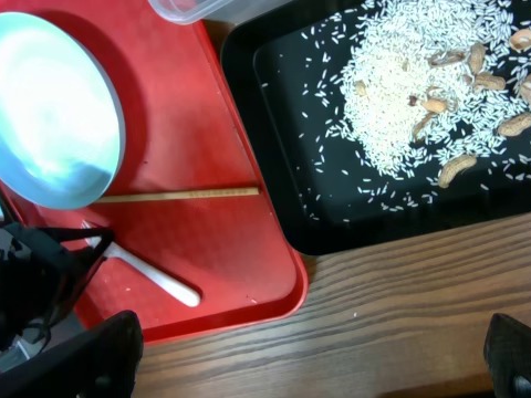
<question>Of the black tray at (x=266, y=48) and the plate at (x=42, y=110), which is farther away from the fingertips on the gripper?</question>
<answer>The plate</answer>
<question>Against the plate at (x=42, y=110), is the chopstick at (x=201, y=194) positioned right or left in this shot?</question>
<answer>Right</answer>
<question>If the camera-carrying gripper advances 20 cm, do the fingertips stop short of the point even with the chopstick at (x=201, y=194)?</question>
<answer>Yes</answer>
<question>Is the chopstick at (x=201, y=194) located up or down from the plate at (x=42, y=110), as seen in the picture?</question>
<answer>Down</answer>
